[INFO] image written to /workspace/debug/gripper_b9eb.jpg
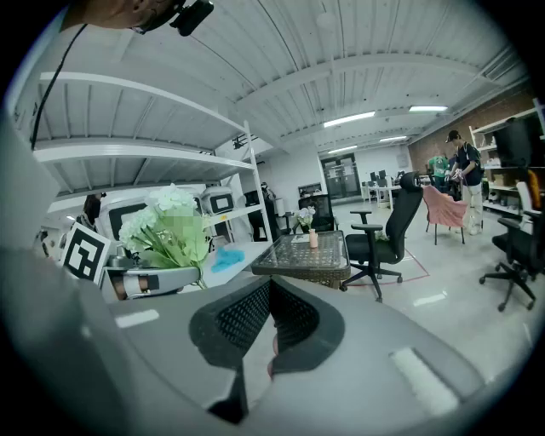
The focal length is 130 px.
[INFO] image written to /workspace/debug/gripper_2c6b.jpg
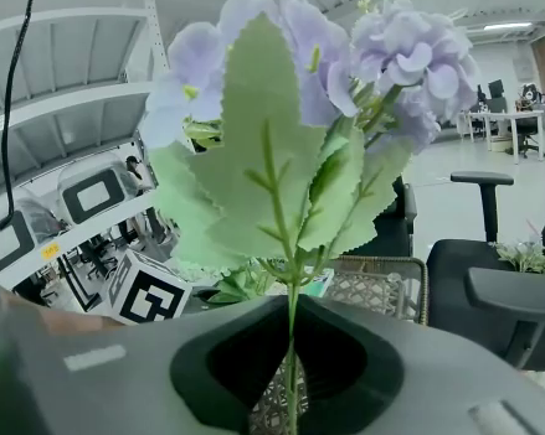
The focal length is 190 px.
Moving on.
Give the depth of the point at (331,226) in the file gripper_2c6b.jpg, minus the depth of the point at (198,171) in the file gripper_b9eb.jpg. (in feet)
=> -3.1 feet
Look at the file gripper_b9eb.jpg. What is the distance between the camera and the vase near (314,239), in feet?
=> 3.0 feet
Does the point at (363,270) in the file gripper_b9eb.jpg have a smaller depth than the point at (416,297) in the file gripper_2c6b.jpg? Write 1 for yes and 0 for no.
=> 0
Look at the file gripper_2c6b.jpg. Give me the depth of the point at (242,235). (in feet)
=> 0.3 feet
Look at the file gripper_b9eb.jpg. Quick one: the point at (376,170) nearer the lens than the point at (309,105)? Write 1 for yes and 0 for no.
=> 0
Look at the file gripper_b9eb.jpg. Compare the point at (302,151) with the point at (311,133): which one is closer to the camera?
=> the point at (311,133)
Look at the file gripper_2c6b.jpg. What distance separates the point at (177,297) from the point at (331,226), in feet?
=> 0.6 feet
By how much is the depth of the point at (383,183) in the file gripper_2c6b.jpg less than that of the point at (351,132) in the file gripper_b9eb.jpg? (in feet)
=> 11.4 feet
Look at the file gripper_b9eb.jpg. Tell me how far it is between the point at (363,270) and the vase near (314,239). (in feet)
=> 2.7 feet
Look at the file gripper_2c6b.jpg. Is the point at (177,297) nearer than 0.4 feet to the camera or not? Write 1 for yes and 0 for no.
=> 0
